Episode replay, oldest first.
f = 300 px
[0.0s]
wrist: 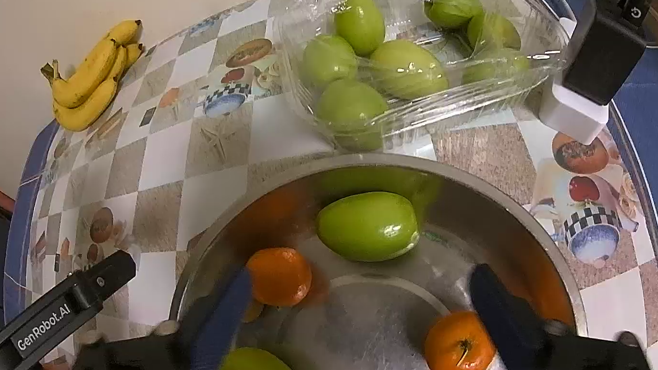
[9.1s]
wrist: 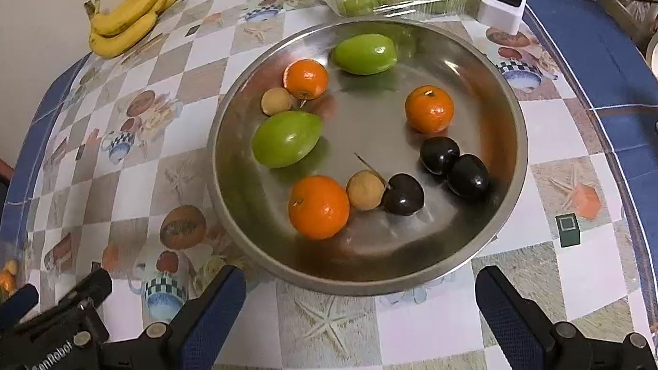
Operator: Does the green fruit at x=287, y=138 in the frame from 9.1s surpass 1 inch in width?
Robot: yes
